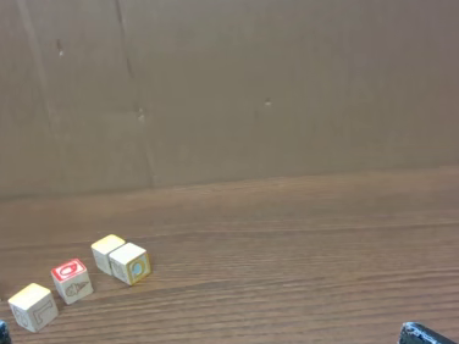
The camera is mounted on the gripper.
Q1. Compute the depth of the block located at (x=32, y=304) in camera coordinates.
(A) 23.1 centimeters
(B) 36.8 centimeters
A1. (B)

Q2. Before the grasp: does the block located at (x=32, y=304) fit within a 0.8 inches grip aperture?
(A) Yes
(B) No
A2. (B)

